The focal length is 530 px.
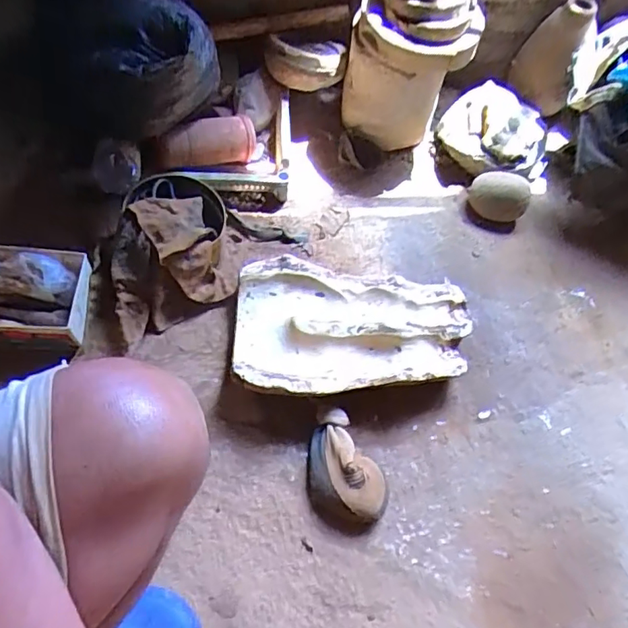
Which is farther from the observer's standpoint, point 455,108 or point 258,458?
point 455,108

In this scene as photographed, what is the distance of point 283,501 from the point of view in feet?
2.354

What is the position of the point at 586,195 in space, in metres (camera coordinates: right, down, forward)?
(0.466, -0.202, 0.905)

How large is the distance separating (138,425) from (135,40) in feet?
1.765

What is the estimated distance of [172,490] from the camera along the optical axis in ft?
1.078

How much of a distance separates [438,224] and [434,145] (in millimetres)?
188

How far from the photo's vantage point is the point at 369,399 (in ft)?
2.564

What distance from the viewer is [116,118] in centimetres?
83.4

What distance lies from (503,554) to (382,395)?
26.3cm

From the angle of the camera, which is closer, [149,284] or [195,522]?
[195,522]

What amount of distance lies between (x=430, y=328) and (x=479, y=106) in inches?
17.94

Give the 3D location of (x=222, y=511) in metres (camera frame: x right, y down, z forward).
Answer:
(-0.121, 0.262, 0.702)

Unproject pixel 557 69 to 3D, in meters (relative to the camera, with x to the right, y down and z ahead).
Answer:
(0.459, -0.461, 0.997)

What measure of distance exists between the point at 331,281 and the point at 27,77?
23.10 inches

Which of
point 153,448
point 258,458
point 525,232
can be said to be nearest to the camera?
point 153,448

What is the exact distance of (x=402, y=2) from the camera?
789 millimetres

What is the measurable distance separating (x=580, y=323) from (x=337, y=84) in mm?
622

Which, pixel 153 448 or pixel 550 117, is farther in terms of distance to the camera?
pixel 550 117

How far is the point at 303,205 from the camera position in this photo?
0.962m

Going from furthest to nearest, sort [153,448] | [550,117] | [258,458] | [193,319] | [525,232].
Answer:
[550,117] → [525,232] → [193,319] → [258,458] → [153,448]

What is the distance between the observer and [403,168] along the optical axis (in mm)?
1005

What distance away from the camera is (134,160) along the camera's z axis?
0.796 metres

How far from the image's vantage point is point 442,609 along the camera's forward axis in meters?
0.671
